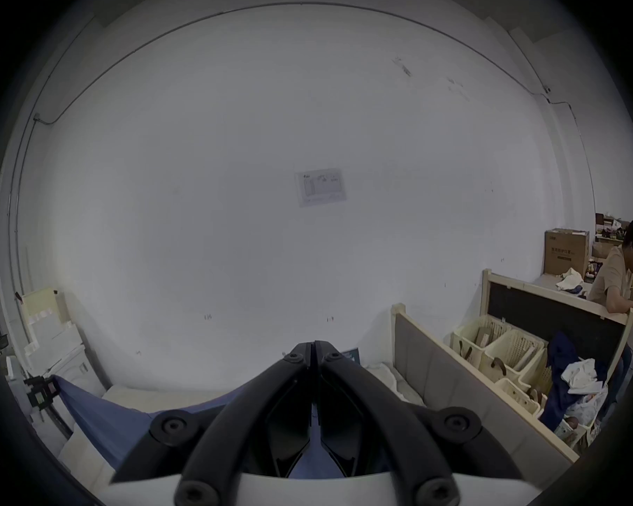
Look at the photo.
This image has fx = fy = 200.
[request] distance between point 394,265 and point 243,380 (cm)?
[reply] Somewhere around 104 centimetres.
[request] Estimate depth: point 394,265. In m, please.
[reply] It's 0.98 metres away.
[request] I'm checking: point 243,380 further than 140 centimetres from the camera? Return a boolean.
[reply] False
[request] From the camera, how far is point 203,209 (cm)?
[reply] Approximately 81 centimetres.
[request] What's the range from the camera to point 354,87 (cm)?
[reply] Maybe 82 centimetres.
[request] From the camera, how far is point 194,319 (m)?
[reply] It's roughly 0.85 metres from the lens.
